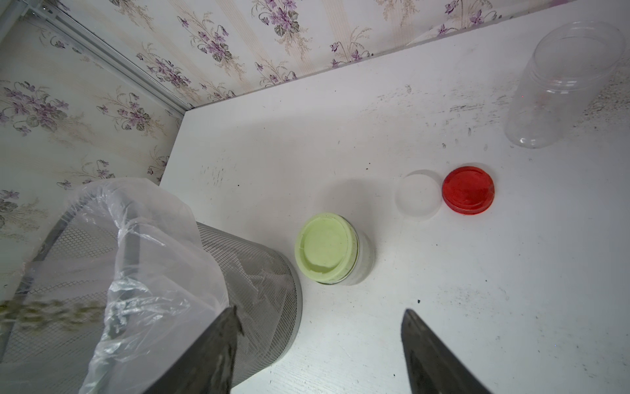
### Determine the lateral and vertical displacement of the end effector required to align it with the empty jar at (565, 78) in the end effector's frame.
Right 9.3 inches, up 3.4 inches.

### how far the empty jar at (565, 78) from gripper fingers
12.1 inches.

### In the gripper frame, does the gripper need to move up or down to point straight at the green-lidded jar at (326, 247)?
Down.

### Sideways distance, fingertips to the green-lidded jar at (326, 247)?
Right 0.4 inches.

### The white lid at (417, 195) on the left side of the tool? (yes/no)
No.

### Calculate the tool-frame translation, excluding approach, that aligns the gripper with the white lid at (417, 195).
Right 6.0 inches, down 2.5 inches.

